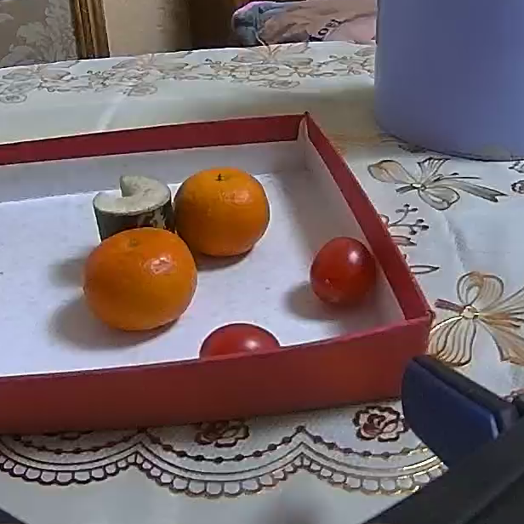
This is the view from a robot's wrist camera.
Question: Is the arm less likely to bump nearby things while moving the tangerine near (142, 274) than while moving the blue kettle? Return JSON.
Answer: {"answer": "yes"}

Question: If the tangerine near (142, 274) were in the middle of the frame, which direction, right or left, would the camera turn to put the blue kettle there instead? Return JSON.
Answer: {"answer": "right"}

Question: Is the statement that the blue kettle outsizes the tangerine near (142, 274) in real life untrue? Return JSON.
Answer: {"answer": "no"}

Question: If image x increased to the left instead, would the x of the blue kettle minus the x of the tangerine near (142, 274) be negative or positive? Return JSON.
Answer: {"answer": "negative"}

